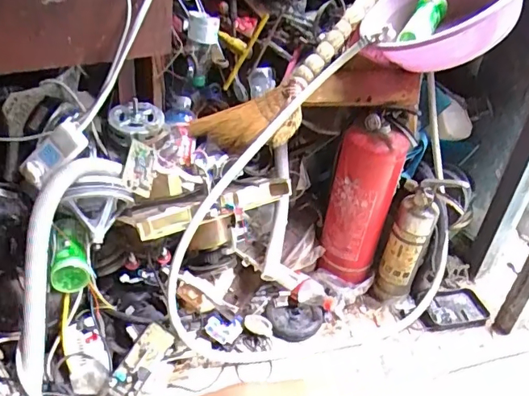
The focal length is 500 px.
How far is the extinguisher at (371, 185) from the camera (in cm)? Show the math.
Edges: (388, 108), (333, 273)
Actual span: about 41.5 cm
Span in pixels = sqrt((388 - 333)^2 + (273 - 108)^2) = 174 px
Distance from the camera = focal length * actual span / span in pixels = 500 * 41.5 / 174 = 119.3 cm
